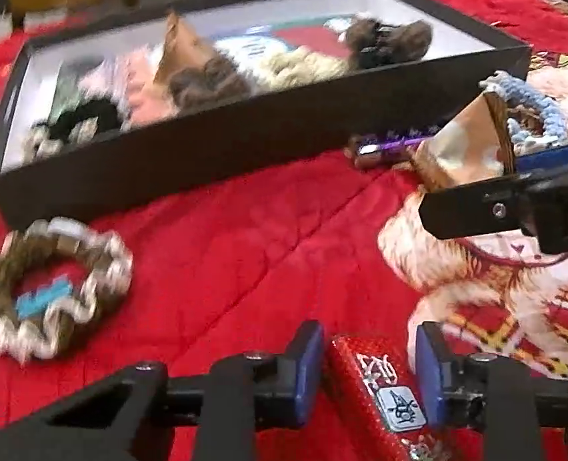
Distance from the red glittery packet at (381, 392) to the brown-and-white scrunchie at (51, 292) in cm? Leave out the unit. 14.1
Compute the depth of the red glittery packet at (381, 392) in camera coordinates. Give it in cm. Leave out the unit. 12.9
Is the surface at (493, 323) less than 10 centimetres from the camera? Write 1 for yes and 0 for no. 0
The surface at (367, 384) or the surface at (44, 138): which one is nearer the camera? surface at (367, 384)
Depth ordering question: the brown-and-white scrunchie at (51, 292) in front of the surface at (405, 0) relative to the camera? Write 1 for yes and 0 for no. 1
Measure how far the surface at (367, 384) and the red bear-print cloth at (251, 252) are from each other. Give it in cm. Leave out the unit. 9.7
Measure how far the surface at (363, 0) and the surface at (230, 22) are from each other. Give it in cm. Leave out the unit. 13.1
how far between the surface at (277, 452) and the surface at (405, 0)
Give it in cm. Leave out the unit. 38.3
